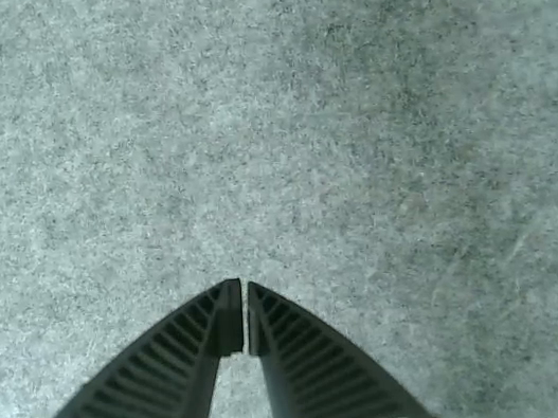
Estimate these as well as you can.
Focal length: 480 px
Input: Does the gap between the lens and the bare grey table cover @ (x=271, y=115) exceed 10 centimeters?
A) Yes B) No
Output: A) Yes
Input: What depth would a depth sensor at the camera report for point (x=370, y=262)?
A) 94.4 centimeters B) 49.1 centimeters C) 25.5 centimeters
Output: C) 25.5 centimeters
Input: What depth would a depth sensor at the camera report for point (x=481, y=26)?
A) 23.9 centimeters B) 47.1 centimeters
Output: A) 23.9 centimeters
Input: How far is point (x=356, y=86) from me, looking through this camera?
A) 14.8 centimeters B) 5.4 centimeters C) 24.5 centimeters D) 9.0 centimeters
Output: C) 24.5 centimeters
Input: depth from camera for point (x=485, y=70)
A) 13.6 centimeters B) 24.1 centimeters
Output: B) 24.1 centimeters
